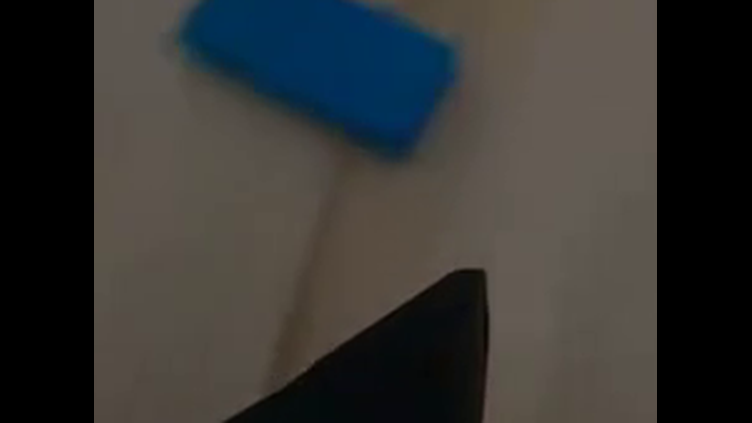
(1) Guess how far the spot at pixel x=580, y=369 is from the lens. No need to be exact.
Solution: Depth: 8 in.
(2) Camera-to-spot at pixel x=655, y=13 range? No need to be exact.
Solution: I'd estimate 9 in.
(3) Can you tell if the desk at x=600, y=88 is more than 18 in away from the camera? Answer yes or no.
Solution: No
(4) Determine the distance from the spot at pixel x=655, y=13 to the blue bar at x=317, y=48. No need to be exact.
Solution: Approximately 4 in.
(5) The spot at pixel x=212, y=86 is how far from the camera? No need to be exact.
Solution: I'd estimate 9 in.
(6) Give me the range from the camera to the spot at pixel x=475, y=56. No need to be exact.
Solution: 9 in.
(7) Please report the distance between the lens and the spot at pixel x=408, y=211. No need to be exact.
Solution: Its depth is about 8 in.
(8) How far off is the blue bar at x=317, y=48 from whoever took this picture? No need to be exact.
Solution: Estimated at 8 in.
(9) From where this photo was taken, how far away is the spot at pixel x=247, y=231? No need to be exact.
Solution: Looks like 8 in.
